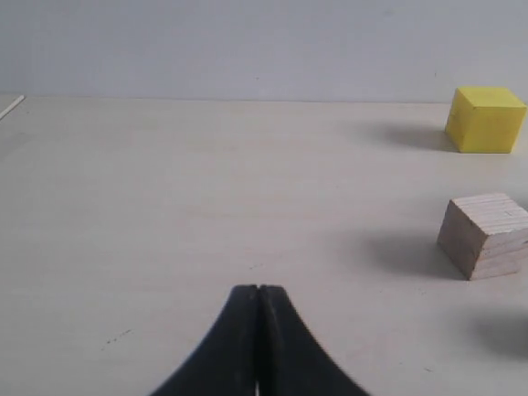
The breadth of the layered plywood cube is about 7.5 centimeters.
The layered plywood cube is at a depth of 34.0 centimeters.
